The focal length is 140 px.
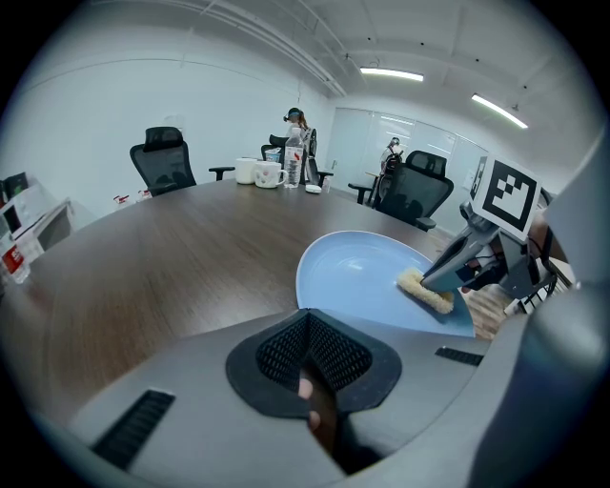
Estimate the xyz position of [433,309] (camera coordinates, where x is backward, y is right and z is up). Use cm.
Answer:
(-16.0, 18.6, -10.1)

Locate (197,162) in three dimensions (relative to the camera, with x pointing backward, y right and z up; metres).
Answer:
(-1.741, -1.682, 1.210)

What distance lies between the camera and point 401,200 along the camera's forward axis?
104.1cm

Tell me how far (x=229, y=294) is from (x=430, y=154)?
4.947 feet

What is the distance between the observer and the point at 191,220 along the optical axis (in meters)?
0.263

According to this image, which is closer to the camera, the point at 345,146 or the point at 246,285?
the point at 246,285

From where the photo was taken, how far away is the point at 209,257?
190 mm

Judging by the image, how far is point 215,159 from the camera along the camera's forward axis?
196.1cm

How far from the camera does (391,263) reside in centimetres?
23.6

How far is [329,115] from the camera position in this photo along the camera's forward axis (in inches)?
151.60

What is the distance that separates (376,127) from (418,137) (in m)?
1.268

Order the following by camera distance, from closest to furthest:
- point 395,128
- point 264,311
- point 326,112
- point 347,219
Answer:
point 264,311, point 347,219, point 395,128, point 326,112

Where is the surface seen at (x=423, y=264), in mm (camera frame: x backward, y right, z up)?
(-217, 212, -43)

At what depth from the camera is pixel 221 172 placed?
110.2 centimetres

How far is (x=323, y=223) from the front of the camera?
0.341 metres

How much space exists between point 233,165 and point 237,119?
837 mm

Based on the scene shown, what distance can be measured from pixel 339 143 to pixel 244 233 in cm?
511.1

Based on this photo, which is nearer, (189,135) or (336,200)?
(336,200)

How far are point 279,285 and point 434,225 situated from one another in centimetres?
83.2

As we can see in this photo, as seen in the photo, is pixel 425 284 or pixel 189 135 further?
pixel 189 135

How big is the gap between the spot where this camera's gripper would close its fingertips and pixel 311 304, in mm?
40

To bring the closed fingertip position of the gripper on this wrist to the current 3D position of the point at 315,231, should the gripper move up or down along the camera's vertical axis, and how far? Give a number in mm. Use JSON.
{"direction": "up", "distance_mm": 74}

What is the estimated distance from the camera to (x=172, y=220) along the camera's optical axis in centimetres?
25.2

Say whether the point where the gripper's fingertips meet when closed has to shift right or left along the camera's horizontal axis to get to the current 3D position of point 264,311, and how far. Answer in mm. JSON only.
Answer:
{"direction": "left", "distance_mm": 54}

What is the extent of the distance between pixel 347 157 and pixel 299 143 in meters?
4.457

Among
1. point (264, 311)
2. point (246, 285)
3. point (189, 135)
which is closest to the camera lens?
point (264, 311)

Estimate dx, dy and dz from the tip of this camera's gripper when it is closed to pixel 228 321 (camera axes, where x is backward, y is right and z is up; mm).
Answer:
(-15, -88, -29)
